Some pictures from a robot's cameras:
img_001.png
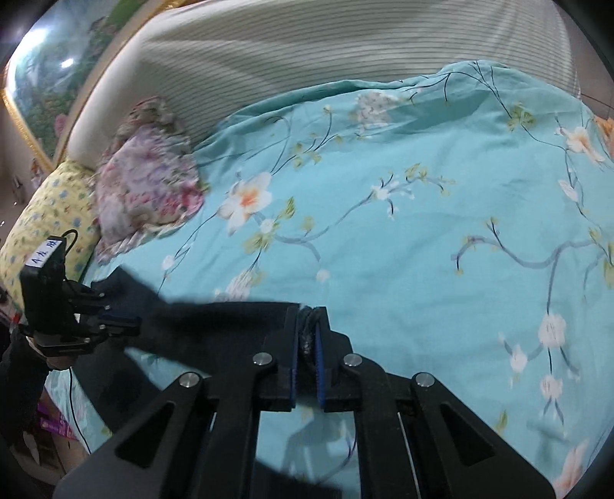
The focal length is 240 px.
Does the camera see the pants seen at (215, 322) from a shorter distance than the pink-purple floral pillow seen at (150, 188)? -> Yes
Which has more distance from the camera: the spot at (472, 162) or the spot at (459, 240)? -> The spot at (472, 162)
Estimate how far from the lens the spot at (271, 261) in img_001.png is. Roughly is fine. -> Around 26cm
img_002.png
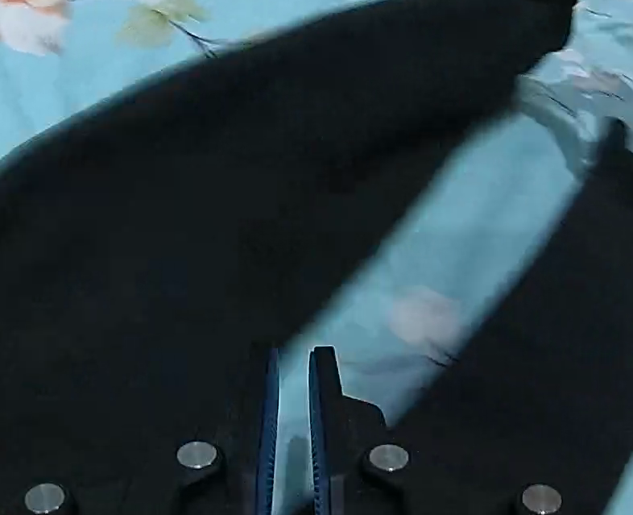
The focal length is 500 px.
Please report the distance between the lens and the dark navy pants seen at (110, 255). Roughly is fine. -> Around 17cm
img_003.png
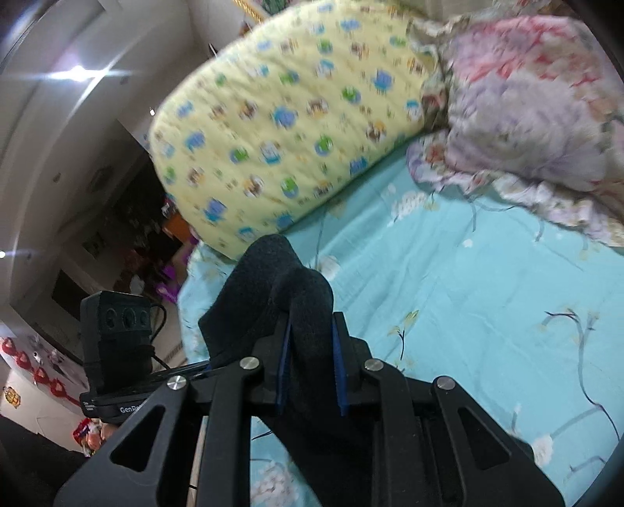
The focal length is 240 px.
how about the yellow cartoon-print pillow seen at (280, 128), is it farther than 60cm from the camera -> No
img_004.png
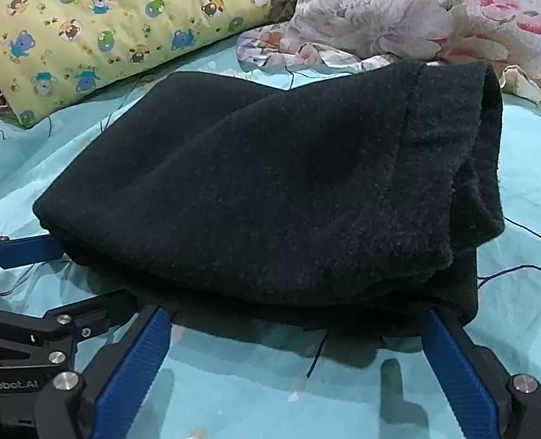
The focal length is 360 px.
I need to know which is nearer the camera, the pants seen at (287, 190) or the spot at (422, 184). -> The spot at (422, 184)
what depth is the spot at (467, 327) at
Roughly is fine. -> Around 13cm
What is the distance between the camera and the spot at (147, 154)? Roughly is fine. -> Around 19cm
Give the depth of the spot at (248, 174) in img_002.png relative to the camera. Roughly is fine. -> Around 19cm
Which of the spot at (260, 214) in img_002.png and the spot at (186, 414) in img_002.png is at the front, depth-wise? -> The spot at (186, 414) in img_002.png
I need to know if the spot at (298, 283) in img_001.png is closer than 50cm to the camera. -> Yes
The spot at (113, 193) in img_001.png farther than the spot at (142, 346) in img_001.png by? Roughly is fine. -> Around 19cm
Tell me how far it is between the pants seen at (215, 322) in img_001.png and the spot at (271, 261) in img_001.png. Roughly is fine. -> Around 10cm
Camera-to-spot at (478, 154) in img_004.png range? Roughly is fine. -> Around 12cm
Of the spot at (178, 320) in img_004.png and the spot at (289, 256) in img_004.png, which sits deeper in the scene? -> The spot at (178, 320) in img_004.png
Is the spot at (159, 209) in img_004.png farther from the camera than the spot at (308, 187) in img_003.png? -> No
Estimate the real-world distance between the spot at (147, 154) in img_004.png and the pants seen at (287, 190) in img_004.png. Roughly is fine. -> Around 9cm
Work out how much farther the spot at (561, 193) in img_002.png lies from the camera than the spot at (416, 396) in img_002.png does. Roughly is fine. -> Around 5cm
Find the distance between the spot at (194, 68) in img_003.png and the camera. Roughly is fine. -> Around 174cm
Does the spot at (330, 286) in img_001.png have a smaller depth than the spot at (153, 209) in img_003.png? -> Yes
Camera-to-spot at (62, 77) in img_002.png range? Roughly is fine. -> Around 19cm
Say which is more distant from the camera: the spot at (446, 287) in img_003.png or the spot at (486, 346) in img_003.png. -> The spot at (446, 287) in img_003.png
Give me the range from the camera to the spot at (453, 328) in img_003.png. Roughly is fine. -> Around 18cm
